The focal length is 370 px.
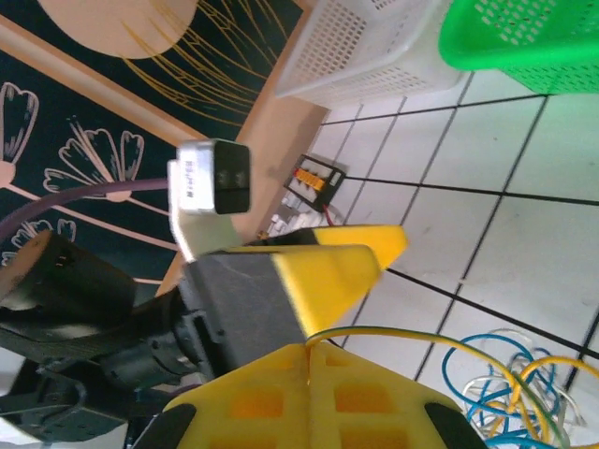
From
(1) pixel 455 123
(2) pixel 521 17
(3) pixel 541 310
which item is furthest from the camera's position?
(1) pixel 455 123

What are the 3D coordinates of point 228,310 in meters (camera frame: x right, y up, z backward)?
(-0.027, -0.031, -0.142)

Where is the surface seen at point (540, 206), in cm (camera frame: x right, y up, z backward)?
(19.1, 1.8, -29.1)

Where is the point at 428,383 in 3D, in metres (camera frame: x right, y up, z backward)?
(0.107, -0.129, -0.304)

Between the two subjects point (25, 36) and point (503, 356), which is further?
point (25, 36)

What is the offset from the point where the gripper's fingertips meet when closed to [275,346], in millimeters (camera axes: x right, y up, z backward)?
(-11, -9, -42)

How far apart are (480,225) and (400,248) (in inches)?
5.31

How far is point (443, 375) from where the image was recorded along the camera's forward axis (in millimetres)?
294

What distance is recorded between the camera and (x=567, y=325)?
243mm

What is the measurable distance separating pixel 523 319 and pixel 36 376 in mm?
337

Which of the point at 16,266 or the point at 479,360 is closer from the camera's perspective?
the point at 16,266

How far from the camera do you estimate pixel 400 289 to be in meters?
0.371

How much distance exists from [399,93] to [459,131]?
12.5 centimetres

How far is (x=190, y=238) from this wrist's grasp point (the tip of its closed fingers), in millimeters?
134

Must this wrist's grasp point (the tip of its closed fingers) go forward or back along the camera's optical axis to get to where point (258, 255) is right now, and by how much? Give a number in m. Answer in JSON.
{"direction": "forward", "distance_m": 0.042}

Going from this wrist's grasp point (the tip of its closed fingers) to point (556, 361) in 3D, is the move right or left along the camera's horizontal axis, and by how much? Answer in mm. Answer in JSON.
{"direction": "right", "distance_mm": 164}

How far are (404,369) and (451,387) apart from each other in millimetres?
49

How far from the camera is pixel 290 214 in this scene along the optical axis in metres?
0.578

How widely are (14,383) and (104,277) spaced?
0.109 metres

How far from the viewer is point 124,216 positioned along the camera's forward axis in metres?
0.635

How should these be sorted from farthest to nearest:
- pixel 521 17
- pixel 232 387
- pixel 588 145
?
pixel 521 17 → pixel 588 145 → pixel 232 387

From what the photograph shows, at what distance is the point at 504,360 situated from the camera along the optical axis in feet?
0.869

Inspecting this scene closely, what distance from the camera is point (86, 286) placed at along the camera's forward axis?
194mm

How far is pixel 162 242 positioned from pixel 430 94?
501 millimetres

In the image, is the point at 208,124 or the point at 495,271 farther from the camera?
the point at 208,124

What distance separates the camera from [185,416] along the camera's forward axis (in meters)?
0.060

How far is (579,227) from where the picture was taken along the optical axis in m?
0.262
